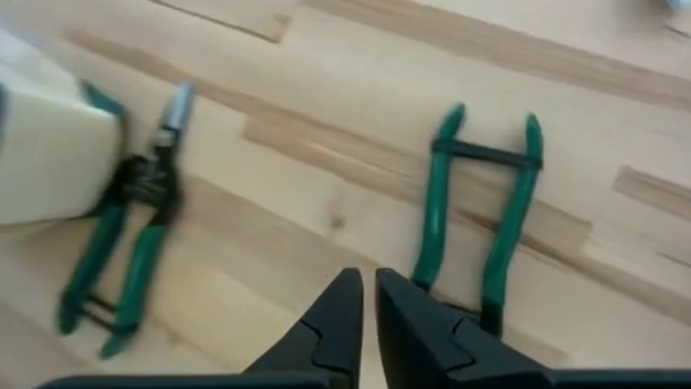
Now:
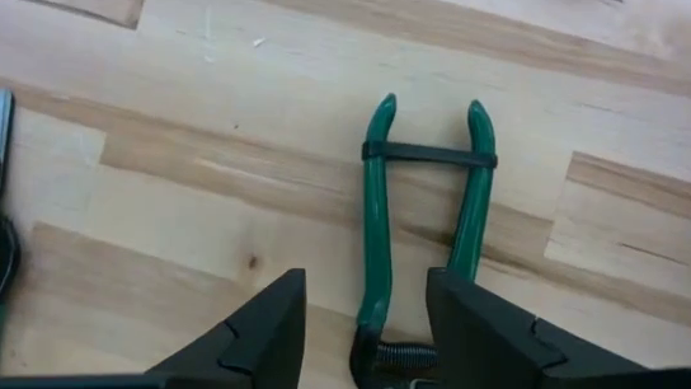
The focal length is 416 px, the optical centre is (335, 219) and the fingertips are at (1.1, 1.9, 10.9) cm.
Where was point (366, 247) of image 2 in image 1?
[425, 221]
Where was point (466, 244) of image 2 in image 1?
[506, 233]
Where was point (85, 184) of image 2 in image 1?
[230, 151]
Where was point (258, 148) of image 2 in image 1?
[356, 137]
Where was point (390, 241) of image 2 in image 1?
[446, 222]
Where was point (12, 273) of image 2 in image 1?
[174, 207]
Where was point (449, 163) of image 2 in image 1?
[502, 162]
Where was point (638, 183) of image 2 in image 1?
[685, 201]
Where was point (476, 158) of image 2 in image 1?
[525, 160]
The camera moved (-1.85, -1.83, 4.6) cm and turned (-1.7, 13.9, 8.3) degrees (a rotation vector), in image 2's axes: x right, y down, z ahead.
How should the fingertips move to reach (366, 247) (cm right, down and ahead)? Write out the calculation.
In image 1: (425, 221)
Lens distortion: small
Corrected for the turn = (425, 221) rotated by (1.7, -13.9, -8.3) degrees = (322, 203)
Parallax in x = 322 - 366 = -44 px
Pixels from centre = 322 - 335 = -13 px
Depth = (focal length * move right - pixels from centre * move ahead) / parallax = (416 * (-1.85) - (-13) * 4.6) / (-44) = (-769.6 - (-59.8)) / (-44) = -709.8 / (-44) = 16.1 cm
Right of the camera = (x - centre x) * depth / focal length = (366 - 335) * 16.1 / 416 = 1.2 cm
Down from the camera = (y - centre y) * depth / focal length = (247 - 219) * 16.1 / 416 = 1.1 cm
Offset = (right, down, depth) - fingertips = (1.2, 1.1, 16.1) - (1.1, 1.9, 10.9) = (0.1, -0.8, 5.2) cm
Would the fingertips close on that exact spot? no
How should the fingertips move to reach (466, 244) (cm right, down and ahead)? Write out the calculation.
In image 1: (506, 233)
Lens distortion: small
Corrected for the turn = (506, 233) rotated by (1.7, -13.9, -8.3) degrees = (396, 204)
Parallax in x = 396 - 466 = -70 px
Pixels from centre = 396 - 335 = 61 px
Depth = (focal length * move right - pixels from centre * move ahead) / parallax = (416 * (-1.85) - 61 * 4.6) / (-70) = (-769.6 - 280.6) / (-70) = -1050.2 / (-70) = 15.0 cm
Right of the camera = (x - centre x) * depth / focal length = (466 - 335) * 15.0 / 416 = 4.7 cm
Down from the camera = (y - centre y) * depth / focal length = (244 - 219) * 15.0 / 416 = 0.9 cm
Offset = (right, down, depth) - fingertips = (4.7, 0.9, 15.0) - (1.1, 1.9, 10.9) = (3.6, -1.0, 4.1) cm
Would the fingertips close on that exact spot? no
